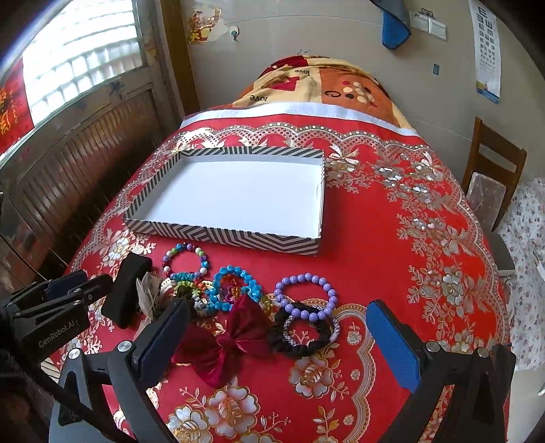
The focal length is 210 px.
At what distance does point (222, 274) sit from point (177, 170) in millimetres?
314

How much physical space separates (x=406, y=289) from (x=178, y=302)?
0.837ft

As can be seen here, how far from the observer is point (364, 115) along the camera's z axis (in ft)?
1.454

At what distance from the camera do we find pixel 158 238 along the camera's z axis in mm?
309

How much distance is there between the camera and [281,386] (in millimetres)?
175

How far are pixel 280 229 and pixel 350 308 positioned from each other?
14.3 cm

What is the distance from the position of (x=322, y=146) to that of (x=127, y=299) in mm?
474

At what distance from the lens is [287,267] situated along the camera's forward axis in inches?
10.32

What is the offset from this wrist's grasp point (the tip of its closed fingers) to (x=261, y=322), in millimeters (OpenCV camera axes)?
(-14, 46, 76)

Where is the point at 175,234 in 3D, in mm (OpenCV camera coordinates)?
(-148, -10, 291)

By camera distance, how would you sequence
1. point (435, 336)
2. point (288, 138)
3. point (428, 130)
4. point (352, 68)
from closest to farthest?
1. point (435, 336)
2. point (288, 138)
3. point (352, 68)
4. point (428, 130)

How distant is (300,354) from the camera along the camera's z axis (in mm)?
178

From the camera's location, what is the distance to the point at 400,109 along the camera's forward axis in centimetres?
60.7

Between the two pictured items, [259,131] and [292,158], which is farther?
[259,131]

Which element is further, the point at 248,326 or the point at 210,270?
the point at 210,270

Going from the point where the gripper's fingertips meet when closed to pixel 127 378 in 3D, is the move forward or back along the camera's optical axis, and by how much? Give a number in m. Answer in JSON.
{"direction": "back", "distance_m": 0.082}

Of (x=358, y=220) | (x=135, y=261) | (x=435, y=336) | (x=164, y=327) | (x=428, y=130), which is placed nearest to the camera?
(x=164, y=327)

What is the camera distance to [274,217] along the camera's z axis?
0.314 metres

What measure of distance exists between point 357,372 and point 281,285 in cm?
13.2

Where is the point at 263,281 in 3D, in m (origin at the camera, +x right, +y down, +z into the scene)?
(-0.013, 0.048, 0.252)

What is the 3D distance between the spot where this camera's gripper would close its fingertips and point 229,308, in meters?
0.113

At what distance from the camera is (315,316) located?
0.657ft

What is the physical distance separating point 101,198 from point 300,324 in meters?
0.642

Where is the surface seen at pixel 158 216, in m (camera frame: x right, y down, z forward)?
(-0.212, -0.047, 0.342)

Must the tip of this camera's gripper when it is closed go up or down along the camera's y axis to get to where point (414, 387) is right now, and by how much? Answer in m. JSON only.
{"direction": "down", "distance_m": 0.019}

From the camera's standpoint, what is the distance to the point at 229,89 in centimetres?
71.5

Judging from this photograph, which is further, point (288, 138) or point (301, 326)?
point (288, 138)
